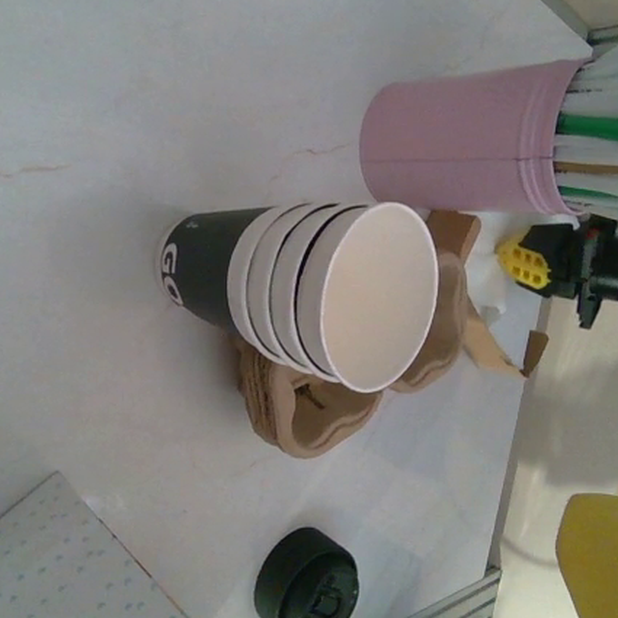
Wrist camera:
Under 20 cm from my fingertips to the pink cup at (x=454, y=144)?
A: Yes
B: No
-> B
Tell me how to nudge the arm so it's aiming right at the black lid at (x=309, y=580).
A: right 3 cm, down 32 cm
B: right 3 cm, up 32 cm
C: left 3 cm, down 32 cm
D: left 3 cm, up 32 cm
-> A
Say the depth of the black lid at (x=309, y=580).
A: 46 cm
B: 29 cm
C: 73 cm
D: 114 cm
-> A
